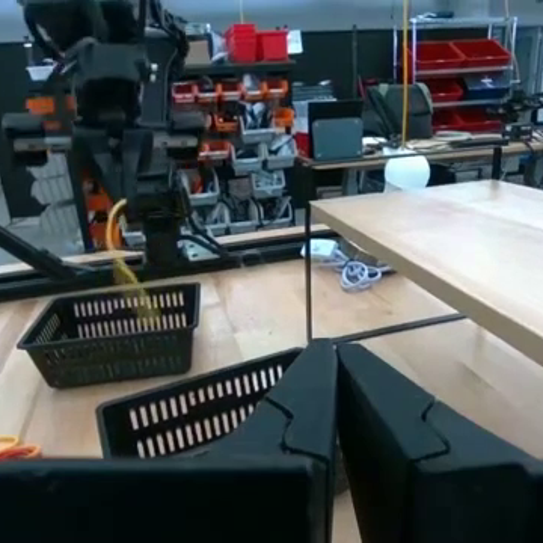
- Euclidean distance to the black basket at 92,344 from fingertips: 36 cm
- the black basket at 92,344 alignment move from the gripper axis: 18 cm left, 15 cm down
